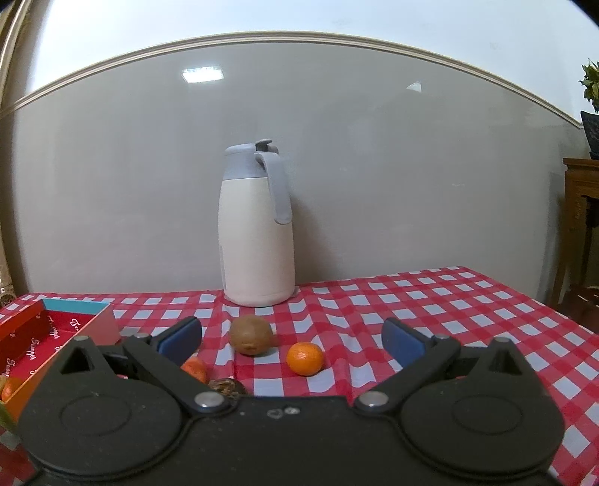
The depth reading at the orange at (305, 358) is 261 mm.
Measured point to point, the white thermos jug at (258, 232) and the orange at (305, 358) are 213 mm apart.
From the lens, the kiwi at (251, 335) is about 298 mm away.
